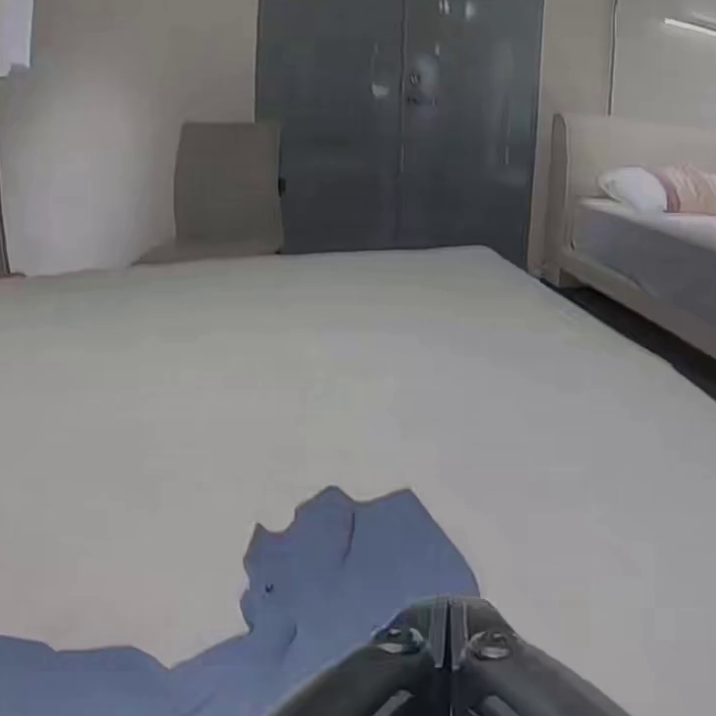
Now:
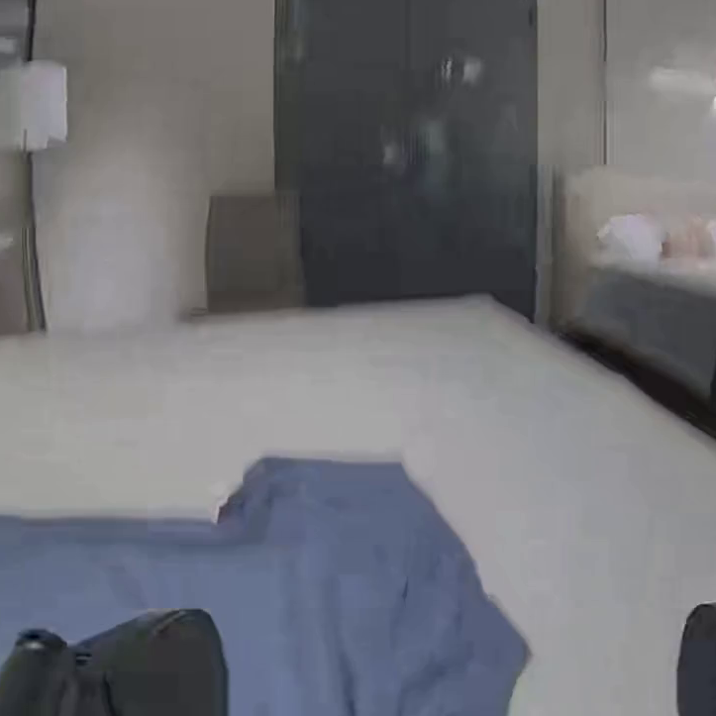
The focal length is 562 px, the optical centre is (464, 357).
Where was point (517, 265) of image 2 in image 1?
[511, 210]
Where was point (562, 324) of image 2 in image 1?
[556, 270]
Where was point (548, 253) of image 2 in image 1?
[544, 197]
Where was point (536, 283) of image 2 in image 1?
[529, 228]
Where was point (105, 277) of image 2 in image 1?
[72, 219]
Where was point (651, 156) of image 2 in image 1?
[657, 108]
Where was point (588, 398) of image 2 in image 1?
[627, 384]
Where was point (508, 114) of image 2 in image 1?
[509, 54]
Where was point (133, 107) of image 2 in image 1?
[105, 37]
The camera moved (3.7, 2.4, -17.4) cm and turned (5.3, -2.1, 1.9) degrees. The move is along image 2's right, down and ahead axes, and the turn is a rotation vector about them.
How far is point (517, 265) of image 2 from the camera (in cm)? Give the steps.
Match in image 1: (511, 210)
Lens distortion: small
With the camera's turn undone = (511, 210) rotated by (-5.3, 2.1, -1.9) degrees = (527, 262)
Shift in x = 527 - 517 = 10 px
Pixels from centre = 527 - 464 = 63 px
Depth = (focal length * move right - pixels from centre * move ahead) / shift = (562 * 3.7 - 63 * (-17.4)) / 10 = (2079.4 - (-1096.2)) / 10 = 3175.6 / 10 = 317.6 cm
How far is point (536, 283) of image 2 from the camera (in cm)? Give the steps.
Match in image 1: (529, 228)
Lens distortion: small
With the camera's turn undone = (529, 228) rotated by (-5.3, 2.1, -1.9) degrees = (545, 279)
Shift in x = 545 - 536 = 9 px, too small to triangulate
Estimated depth: about 328.4 cm
